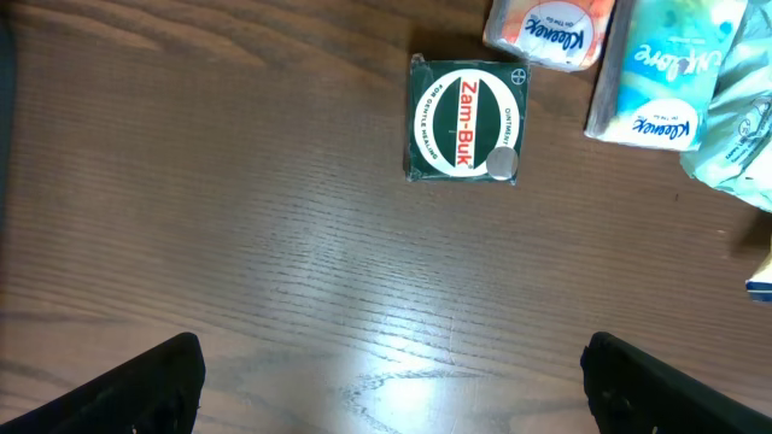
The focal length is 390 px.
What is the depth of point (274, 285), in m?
0.26
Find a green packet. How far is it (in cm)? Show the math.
Location: (467, 95)
Opposite edges: (461, 179), (471, 60)
Apparent size = √((471 − 461)² + (179 − 60)²) = 119 px
Real size ≈ 6.0 cm
Depth = focal length × real size / apparent size = 390 × 6.0 / 119 = 19.7 cm
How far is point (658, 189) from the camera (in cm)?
23.5
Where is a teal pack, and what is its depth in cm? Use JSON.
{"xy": [730, 163], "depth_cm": 20.1}
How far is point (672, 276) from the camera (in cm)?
25.0
